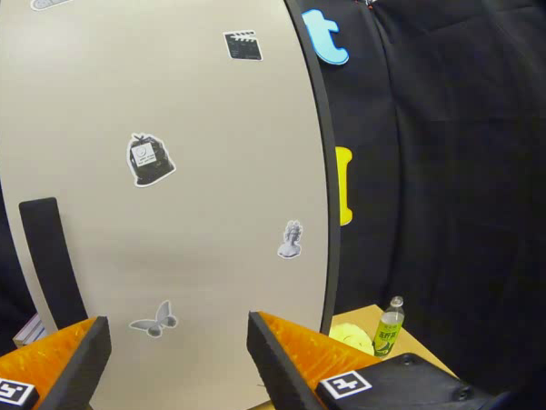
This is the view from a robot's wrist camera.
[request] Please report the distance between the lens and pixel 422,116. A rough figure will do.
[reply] 44 in
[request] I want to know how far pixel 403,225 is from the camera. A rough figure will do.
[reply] 50 in
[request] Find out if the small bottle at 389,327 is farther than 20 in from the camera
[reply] yes
